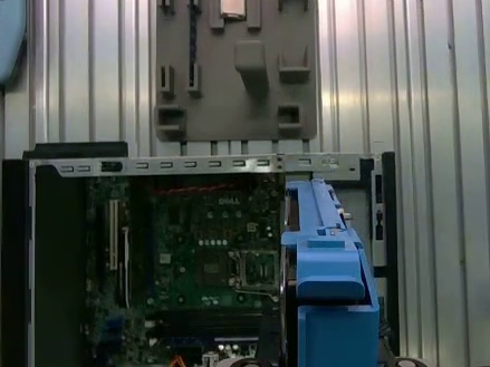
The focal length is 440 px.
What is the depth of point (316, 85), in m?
0.582
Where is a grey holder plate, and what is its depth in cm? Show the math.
Position in the image: (241, 32)
Edge pixels: (158, 57), (316, 55)
Size in pixels = sqrt((316 - 158)^2 + (57 - 55)^2) = 158 px
True size ≈ 20.7 cm
Distance = focal length * true size / size in pixels = 440 * 20.7 / 158 = 57.6 cm
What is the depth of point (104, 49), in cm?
58.4
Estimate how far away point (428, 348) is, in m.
0.570
